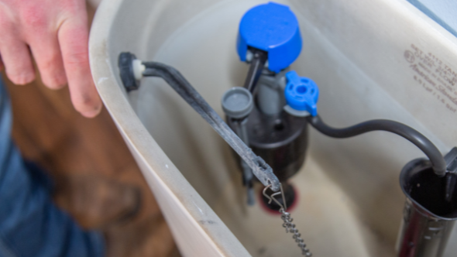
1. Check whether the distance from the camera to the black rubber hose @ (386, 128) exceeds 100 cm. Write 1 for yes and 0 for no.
0
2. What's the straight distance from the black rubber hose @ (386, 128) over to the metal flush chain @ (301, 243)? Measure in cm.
12.4
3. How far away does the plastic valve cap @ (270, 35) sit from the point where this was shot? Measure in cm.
54.8
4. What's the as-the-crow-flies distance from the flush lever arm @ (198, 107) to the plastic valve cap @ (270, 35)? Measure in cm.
10.5
